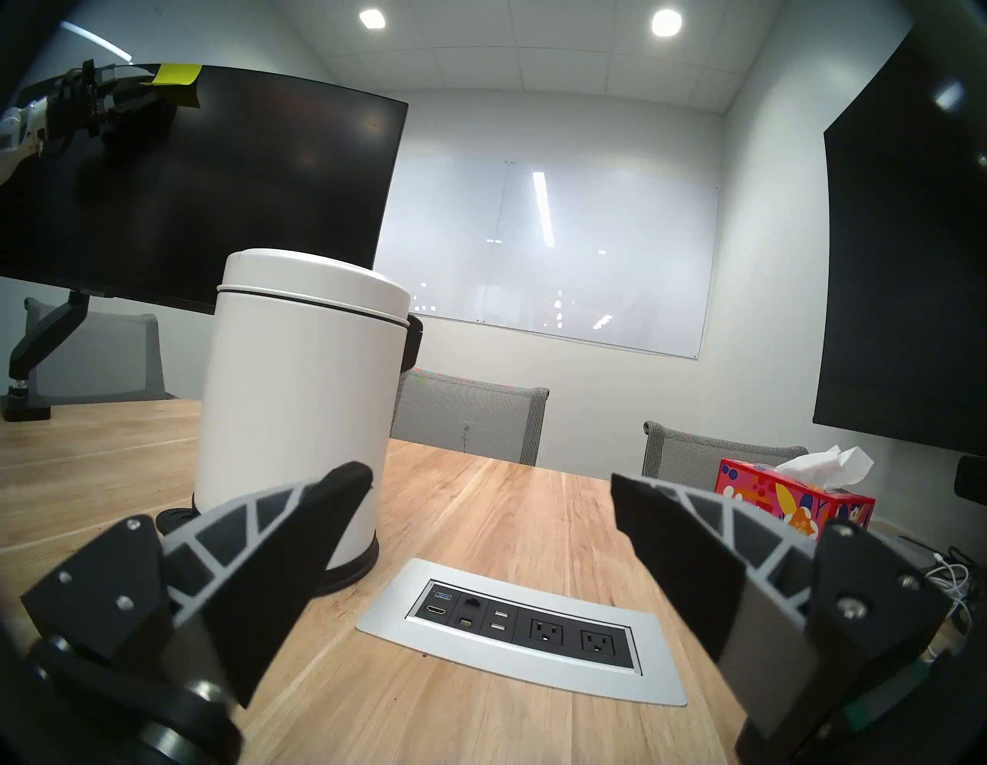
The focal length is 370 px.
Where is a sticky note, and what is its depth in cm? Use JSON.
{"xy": [172, 73], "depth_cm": 37.6}
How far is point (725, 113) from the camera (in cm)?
232.1
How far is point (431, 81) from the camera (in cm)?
268.4
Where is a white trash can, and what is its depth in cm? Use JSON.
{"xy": [313, 336], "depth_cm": 26.5}
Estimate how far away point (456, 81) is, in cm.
264.3
